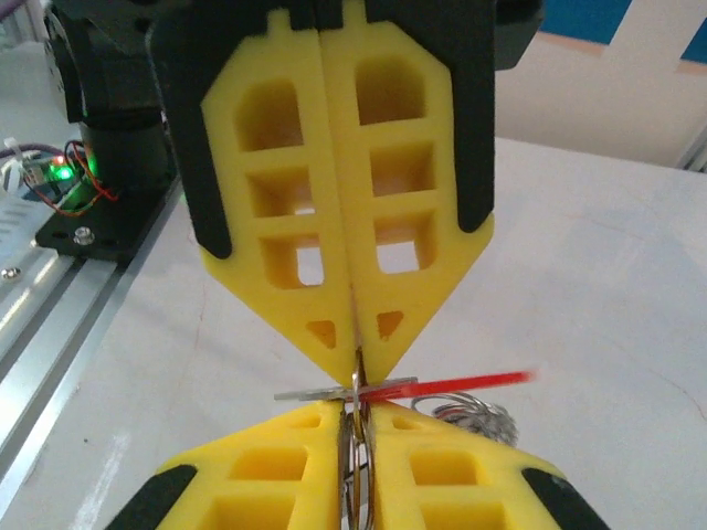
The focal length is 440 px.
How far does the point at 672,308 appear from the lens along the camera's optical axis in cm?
38.9

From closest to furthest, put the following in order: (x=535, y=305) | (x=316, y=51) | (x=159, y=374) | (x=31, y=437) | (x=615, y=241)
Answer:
(x=316, y=51)
(x=31, y=437)
(x=159, y=374)
(x=535, y=305)
(x=615, y=241)

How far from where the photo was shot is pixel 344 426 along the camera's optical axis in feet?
0.271

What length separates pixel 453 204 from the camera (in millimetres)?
73

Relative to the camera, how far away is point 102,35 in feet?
0.899

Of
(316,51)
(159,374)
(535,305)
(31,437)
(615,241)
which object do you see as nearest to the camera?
(316,51)

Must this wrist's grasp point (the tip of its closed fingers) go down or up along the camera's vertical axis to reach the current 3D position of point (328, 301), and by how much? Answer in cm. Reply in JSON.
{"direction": "up", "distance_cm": 2.7}

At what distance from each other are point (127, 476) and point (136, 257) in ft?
0.542

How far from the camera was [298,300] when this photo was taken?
0.078 metres

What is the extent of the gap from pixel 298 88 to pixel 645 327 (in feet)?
1.313

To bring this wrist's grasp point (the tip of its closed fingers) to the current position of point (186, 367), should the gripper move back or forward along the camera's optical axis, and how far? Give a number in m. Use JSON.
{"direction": "forward", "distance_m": 0.170}

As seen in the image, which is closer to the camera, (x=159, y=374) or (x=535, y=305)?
(x=159, y=374)

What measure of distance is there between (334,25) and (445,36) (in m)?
0.017

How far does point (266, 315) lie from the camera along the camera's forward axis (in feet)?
0.261

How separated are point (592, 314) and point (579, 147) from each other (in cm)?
42.8

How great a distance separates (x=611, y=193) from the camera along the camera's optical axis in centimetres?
54.3

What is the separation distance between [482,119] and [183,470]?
0.070 meters

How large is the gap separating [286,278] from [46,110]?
0.522 meters

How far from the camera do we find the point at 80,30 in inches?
10.50

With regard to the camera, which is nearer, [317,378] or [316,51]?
[316,51]

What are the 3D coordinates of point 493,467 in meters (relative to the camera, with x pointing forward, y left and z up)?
(0.064, -0.021, -0.030)

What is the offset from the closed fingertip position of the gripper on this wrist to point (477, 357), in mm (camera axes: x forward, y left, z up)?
(215, -89, -32)

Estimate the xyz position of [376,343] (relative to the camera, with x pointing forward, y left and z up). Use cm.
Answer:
(8.1, -0.5, -1.5)

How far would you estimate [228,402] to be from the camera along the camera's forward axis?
0.827ft

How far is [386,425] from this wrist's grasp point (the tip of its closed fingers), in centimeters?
1.8

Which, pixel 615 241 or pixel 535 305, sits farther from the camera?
pixel 615 241

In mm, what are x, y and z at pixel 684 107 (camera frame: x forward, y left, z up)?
(647, -501, 237)
